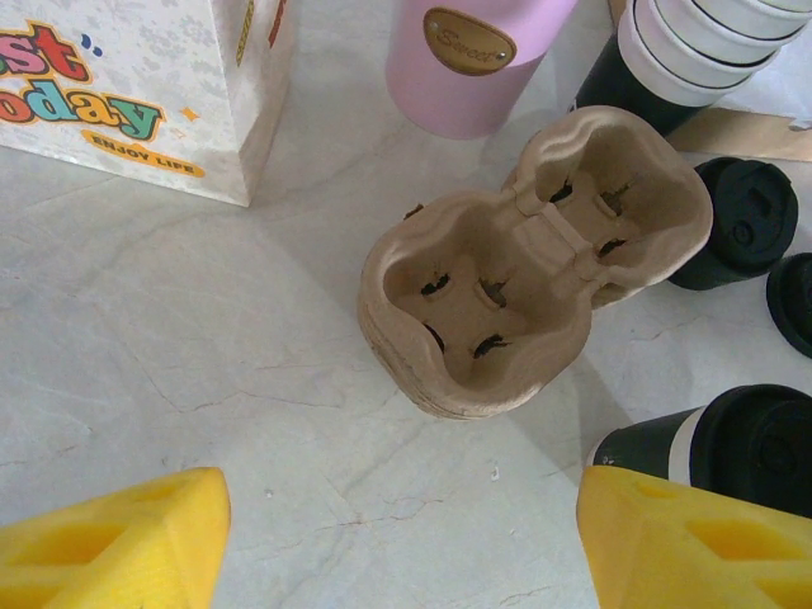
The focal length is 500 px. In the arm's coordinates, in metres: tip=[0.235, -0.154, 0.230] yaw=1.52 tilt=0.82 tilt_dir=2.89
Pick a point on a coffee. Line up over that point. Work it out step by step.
Coffee: pixel (749, 444)
Spot straight below the gripper: (322, 486)
Error right in the picture: about 0.162 m
Error up in the picture: about 0.016 m
Picture right, in the arm's axes = (cos(yaw), sin(yaw)) = (cos(1.52), sin(1.52)) = (0.051, 0.999)
Picture up, in the arm's axes = (-sin(yaw), cos(yaw)) = (-0.999, 0.051)
Move = error right * picture right + error up * picture up = 0.162 * (0.051, 0.999) + 0.016 * (-0.999, 0.051) = (-0.008, 0.163) m
Target = tip + move = (0.235, -0.154) + (-0.008, 0.163) = (0.227, 0.009) m
Distance to move = sqrt((-0.008)^2 + 0.163^2) = 0.163 m
Lined up to begin with (within 0.02 m)? 0.163 >= 0.02, so no
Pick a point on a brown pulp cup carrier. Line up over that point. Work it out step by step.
Brown pulp cup carrier: pixel (533, 260)
Spot straight below the gripper: (322, 486)
Error right in the picture: about 0.099 m
Error up in the picture: about 0.114 m
Picture right, in the arm's axes = (cos(yaw), sin(yaw)) = (cos(1.52), sin(1.52)) = (0.051, 0.999)
Picture up, in the arm's axes = (-sin(yaw), cos(yaw)) = (-0.999, 0.051)
Move = error right * picture right + error up * picture up = 0.099 * (0.051, 0.999) + 0.114 * (-0.999, 0.051) = (-0.109, 0.105) m
Target = tip + move = (0.235, -0.154) + (-0.109, 0.105) = (0.126, -0.049) m
Distance to move = sqrt((-0.109)^2 + 0.105^2) = 0.151 m
Lined up to begin with (within 0.02 m)? 0.151 >= 0.02, so no
